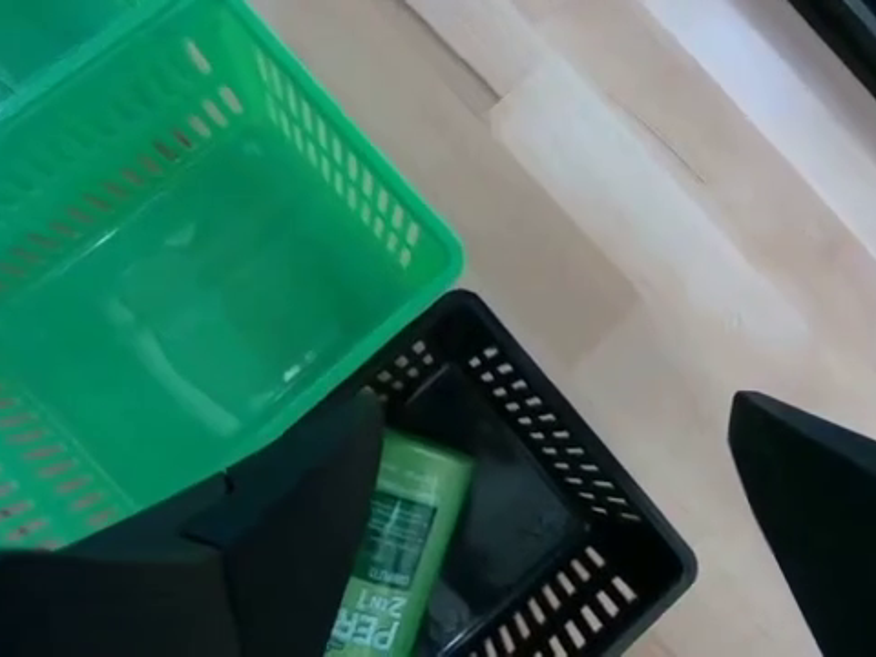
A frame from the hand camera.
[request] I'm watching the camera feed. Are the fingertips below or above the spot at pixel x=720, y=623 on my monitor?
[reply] above
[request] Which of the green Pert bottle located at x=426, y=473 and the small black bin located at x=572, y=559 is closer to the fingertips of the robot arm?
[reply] the green Pert bottle
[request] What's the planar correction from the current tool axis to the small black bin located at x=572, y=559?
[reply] 1.1 cm right; 9.9 cm down
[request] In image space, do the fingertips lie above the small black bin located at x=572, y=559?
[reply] yes
